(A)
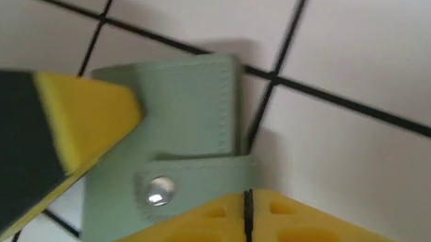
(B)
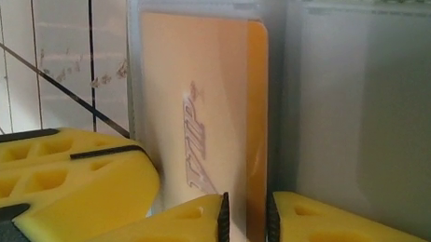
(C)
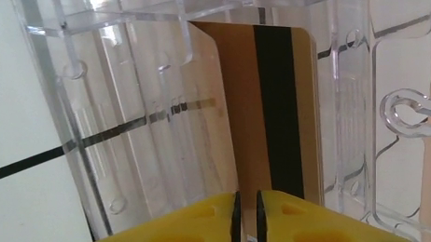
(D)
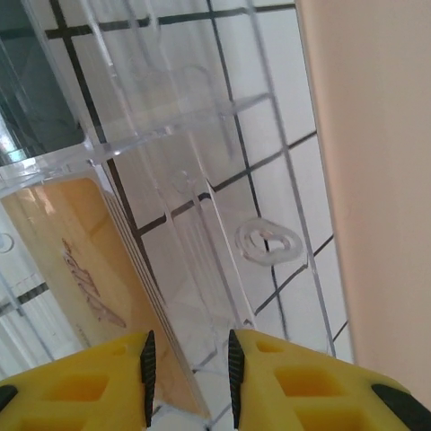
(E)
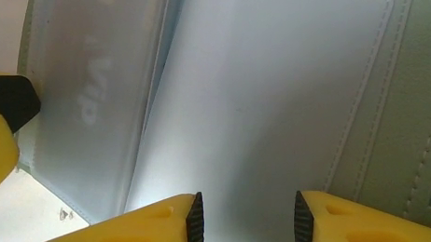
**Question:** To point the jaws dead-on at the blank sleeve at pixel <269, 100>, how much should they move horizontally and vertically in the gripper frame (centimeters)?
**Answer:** right 0.5 centimeters; up 2.5 centimeters

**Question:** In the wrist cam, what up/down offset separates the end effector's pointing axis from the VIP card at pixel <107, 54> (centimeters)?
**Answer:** up 2.5 centimeters

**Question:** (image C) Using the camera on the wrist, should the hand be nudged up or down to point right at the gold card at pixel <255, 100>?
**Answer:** up

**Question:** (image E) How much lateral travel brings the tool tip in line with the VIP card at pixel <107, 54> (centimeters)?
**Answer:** left 4.7 centimeters

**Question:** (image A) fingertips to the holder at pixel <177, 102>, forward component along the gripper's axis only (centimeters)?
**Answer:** 5.9 centimeters

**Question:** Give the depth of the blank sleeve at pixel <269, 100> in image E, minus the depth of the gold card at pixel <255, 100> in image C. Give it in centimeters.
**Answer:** -2.1 centimeters

